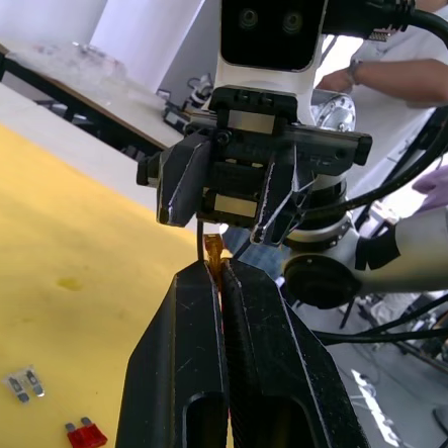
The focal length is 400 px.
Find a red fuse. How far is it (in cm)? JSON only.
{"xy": [86, 439], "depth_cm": 19.9}
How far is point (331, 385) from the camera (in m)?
0.060
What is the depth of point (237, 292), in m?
0.076
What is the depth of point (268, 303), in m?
0.071
